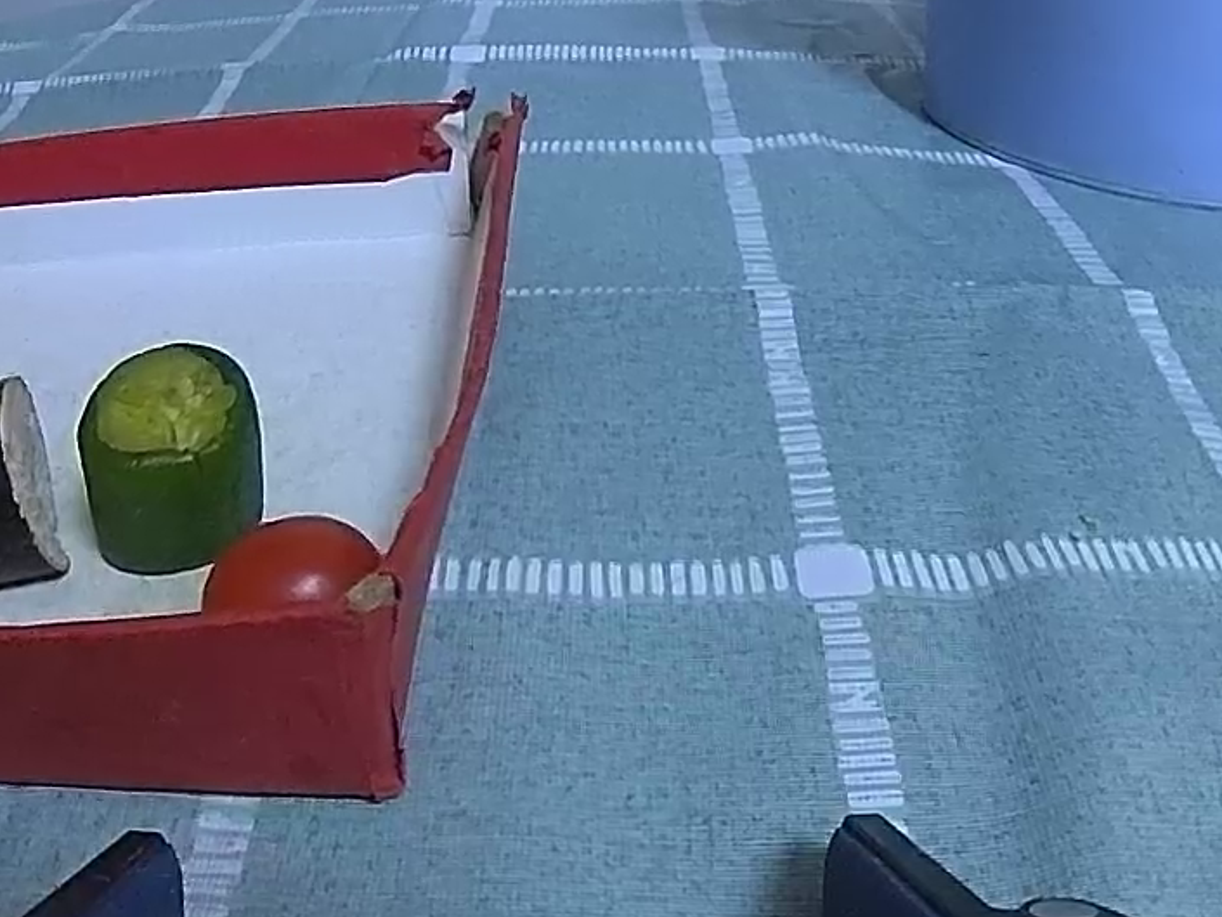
[request] Is the green cut cylinder skinnier than 0.02 m?
(A) Yes
(B) No
[reply] B
[request] Relative to the teal checked cloth at pixel (1040, 517), how far left/right, up/down and forward/back is the green cut cylinder at pixel (172, 460), using the camera's directions?
(A) 0.149 m left, 0.008 m up and 0.018 m back
(B) 0.149 m right, 0.008 m up and 0.018 m back
[reply] A
